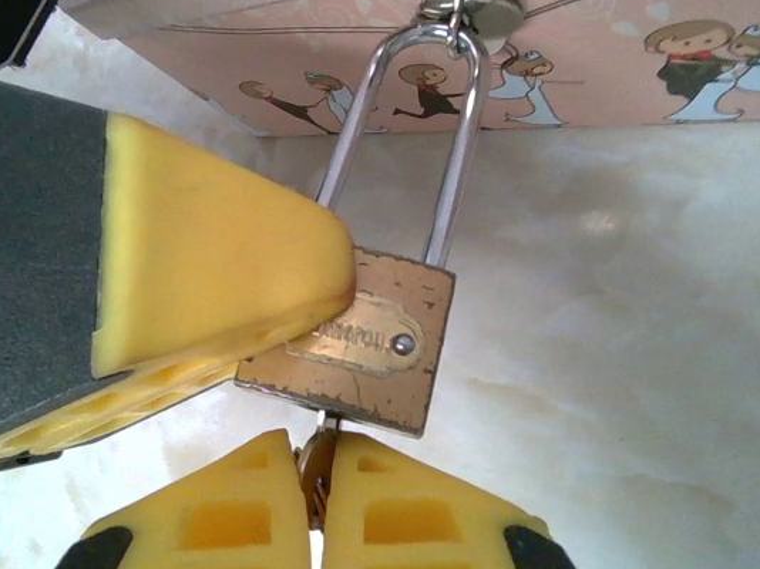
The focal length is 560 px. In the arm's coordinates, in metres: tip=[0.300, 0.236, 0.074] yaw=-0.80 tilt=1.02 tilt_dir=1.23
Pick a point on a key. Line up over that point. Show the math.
Key: pixel (315, 443)
Spot straight below the gripper: (457, 479)
Gap right in the image ≈ 0.005 m (measured parallel to the ground, though from here the point appears left of the landing spot)
Gap up in the image ≈ 0.004 m
Image right, in the arm's axes = (cos(yaw), sin(yaw)) = (cos(-0.80), sin(-0.80)) = (0.697, -0.717)
Image up, in the arm's axes = (-sin(yaw), cos(yaw)) = (0.717, 0.697)
Move = gap right × image right + gap up × image up = 0.005 × (0.697, -0.717) + 0.004 × (0.717, 0.697) = (0.006, -0.001) m
Target = tip + move = (0.300, 0.236) + (0.006, -0.001) = (0.306, 0.235) m
Length of the move = √(0.006² + (-0.001)²) = 0.006 m
Lined up to begin with (within 0.02 m)? 0.006 < 0.02, so yes
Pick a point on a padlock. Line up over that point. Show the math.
Padlock: pixel (350, 352)
Spot straight below the gripper: (457, 479)
Gap right in the image ≈ 0.015 m (measured parallel to the ground, though from here the point appears left of the landing spot)
Gap up in the image ≈ 0.015 m
Image right, in the arm's axes = (cos(yaw), sin(yaw)) = (cos(-0.80), sin(-0.80)) = (0.697, -0.717)
Image up, in the arm's axes = (-sin(yaw), cos(yaw)) = (0.717, 0.697)
Move = gap right × image right + gap up × image up = 0.015 × (0.697, -0.717) + 0.015 × (0.717, 0.697) = (0.021, 0.000) m
Target = tip + move = (0.300, 0.236) + (0.021, 0.000) = (0.321, 0.236) m
Length of the move = √(0.021² + 0.000²) = 0.021 m
Lined up to begin with (within 0.02 m)? 0.021 ≥ 0.02, so no
